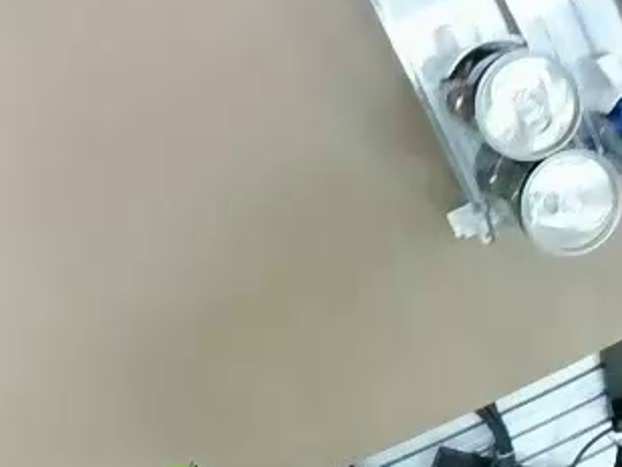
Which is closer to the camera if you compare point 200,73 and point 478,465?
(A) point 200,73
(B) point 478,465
A

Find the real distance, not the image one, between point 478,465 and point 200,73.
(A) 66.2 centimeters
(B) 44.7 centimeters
B

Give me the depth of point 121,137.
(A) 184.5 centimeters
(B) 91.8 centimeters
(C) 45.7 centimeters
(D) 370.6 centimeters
C

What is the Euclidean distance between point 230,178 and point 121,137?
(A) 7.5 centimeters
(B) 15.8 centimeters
A

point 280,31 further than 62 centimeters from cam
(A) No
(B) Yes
A

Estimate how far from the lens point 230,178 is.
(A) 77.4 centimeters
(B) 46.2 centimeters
B

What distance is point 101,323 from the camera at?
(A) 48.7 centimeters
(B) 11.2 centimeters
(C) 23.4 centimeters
A

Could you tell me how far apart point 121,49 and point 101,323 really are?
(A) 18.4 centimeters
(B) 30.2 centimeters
A

